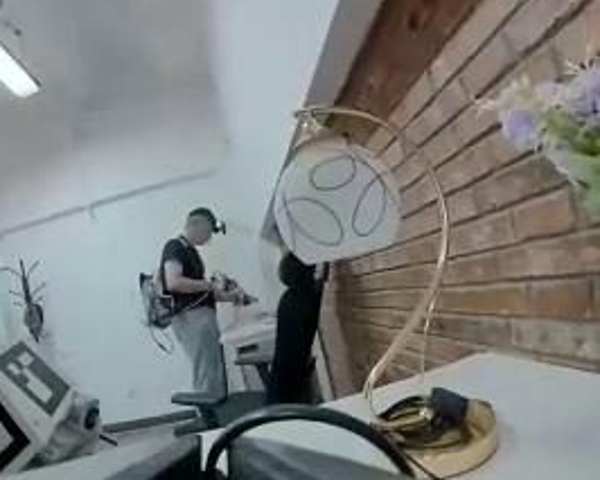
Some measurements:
farther item, the surface at (43, 442) vs the surface at (25, 363) ... The surface at (25, 363)
which nearer the surface at (84, 68) or the surface at (371, 312) ... The surface at (371, 312)
deeper of the surface at (57, 460) and the surface at (100, 258) ... The surface at (100, 258)
measured distance the surface at (371, 312) to the surface at (84, 68) ... 306 cm
the surface at (102, 70) distance from the surface at (100, 258) ... 176 cm
d(the surface at (25, 363), the surface at (57, 460)) ... 7 cm
